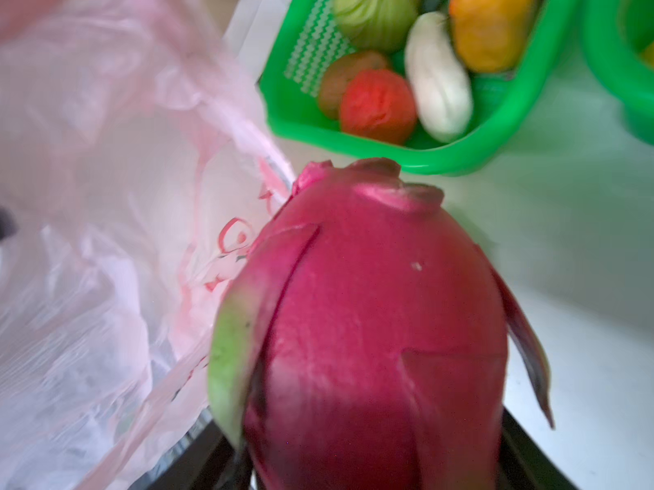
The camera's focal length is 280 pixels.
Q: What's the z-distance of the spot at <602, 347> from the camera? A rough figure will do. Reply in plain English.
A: About 17 centimetres from the camera.
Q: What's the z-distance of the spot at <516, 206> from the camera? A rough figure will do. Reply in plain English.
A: About 22 centimetres from the camera.
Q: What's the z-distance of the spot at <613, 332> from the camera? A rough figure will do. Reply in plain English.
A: About 17 centimetres from the camera.
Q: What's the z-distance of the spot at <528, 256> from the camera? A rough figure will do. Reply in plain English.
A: About 20 centimetres from the camera.
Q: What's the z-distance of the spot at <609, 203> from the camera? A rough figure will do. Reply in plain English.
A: About 18 centimetres from the camera.
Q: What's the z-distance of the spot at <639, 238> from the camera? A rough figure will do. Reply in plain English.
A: About 17 centimetres from the camera.
